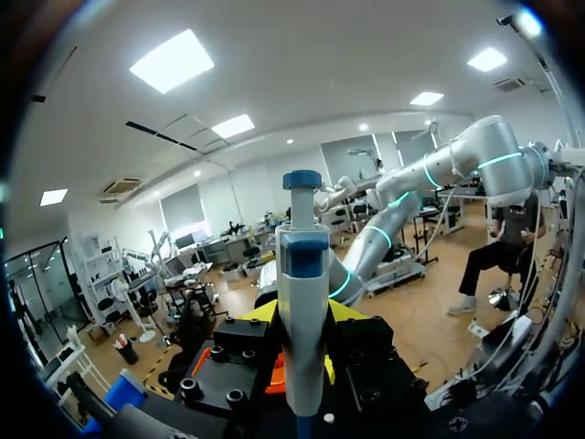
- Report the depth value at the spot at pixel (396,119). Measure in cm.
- 364 centimetres.
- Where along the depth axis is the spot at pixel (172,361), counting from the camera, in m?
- 0.97 metres.
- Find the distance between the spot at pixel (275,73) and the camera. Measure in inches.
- 63 inches.
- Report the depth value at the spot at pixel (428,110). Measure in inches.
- 127 inches.
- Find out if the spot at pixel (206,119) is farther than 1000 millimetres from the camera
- Yes.
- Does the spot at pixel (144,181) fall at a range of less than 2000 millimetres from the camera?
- No.
